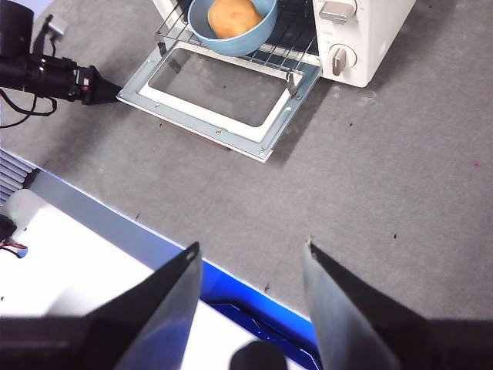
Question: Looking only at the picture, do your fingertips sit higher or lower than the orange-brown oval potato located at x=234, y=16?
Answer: In the picture, the fingertips appear lower than the orange-brown oval potato located at x=234, y=16.

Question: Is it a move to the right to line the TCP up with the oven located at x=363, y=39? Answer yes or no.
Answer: Yes.

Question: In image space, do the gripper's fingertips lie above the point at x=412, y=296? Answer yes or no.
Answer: Yes.

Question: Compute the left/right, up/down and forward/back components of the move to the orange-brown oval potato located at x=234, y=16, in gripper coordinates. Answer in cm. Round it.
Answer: The TCP reaches the orange-brown oval potato located at x=234, y=16 after a tool-frame translation of 2 centimeters to the left, 11 centimeters up and 36 centimeters forward.

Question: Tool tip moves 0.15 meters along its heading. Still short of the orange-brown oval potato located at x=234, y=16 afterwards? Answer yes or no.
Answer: Yes.

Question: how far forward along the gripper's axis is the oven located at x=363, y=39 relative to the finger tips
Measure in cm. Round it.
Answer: The forward offset of the oven located at x=363, y=39 from the gripper's fingertips along the gripper's axis is 31 centimeters.

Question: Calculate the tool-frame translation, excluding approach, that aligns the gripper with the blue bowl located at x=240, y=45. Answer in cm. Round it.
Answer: To center the blue bowl located at x=240, y=45 on the tool axis, the gripper moves 1 centimeter to the left and 8 centimeters up.

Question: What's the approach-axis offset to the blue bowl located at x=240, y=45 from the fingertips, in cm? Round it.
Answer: The remaining forward travel before the fingers are even with the blue bowl located at x=240, y=45 is 35 centimeters.

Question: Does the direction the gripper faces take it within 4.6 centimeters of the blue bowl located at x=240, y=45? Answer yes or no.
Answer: No.

